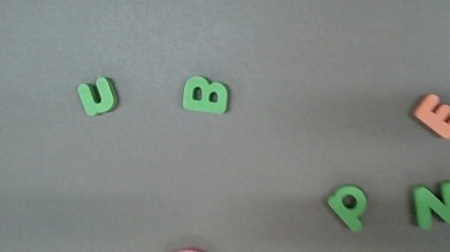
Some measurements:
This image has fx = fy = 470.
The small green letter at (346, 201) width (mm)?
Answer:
Approx. 27 millimetres.
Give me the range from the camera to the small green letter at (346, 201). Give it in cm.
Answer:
Approx. 35.2 centimetres.
